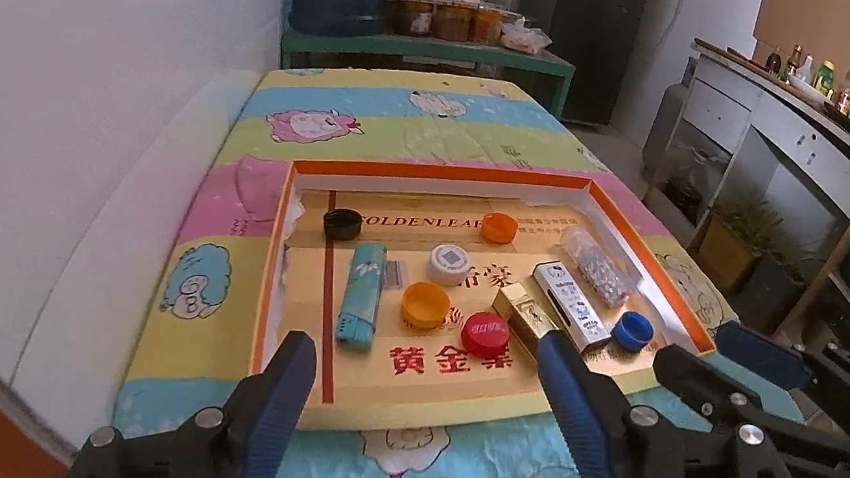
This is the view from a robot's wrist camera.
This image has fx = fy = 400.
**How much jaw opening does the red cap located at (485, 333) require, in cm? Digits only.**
3.0

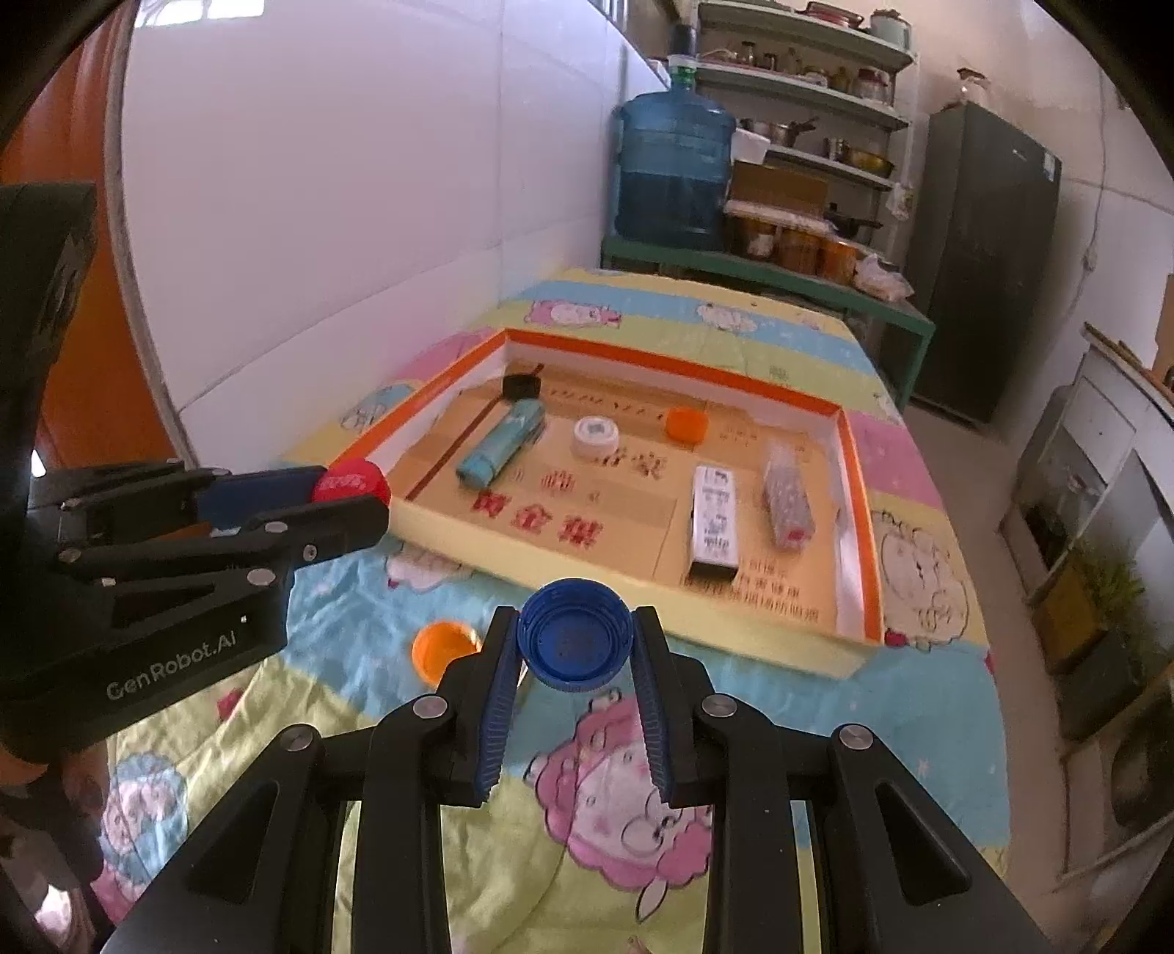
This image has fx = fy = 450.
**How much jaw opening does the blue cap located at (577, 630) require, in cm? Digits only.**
2.9

